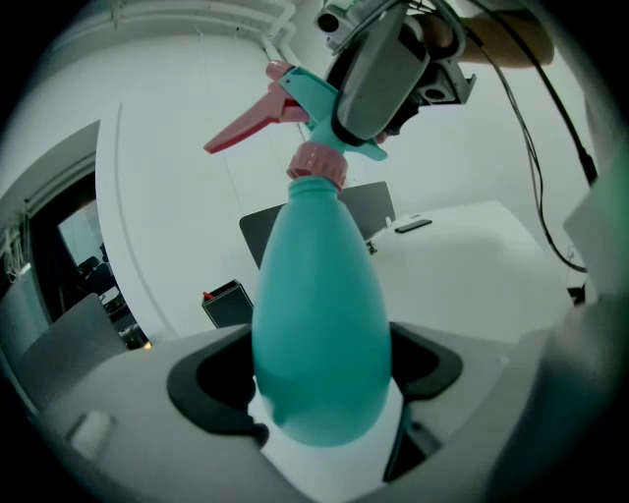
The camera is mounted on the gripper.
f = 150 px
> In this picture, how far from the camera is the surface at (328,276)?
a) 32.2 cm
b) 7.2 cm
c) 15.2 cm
b
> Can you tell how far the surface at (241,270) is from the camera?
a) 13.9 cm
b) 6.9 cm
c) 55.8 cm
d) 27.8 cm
c
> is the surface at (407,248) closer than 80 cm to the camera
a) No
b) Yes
b
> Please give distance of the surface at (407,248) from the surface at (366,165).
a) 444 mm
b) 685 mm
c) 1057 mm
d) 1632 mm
b
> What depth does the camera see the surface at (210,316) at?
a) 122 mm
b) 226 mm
b
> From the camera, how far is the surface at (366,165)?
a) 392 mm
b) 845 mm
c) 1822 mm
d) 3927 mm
b
